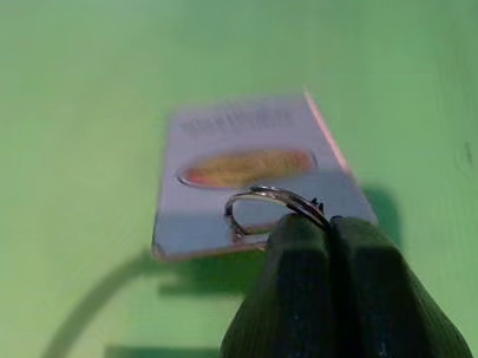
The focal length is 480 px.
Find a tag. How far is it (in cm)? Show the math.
Location: (248, 174)
Opposite edges: (161, 188), (343, 160)
Size in the image = √((343 − 161)² + (188 − 160)²) = 184 px
Real size ≈ 5.5 cm
Distance from the camera = focal length × real size / size in the image = 480 × 5.5 / 184 = 14.3 cm
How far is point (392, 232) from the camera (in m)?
0.142
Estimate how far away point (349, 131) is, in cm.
15.6
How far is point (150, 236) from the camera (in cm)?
13.8
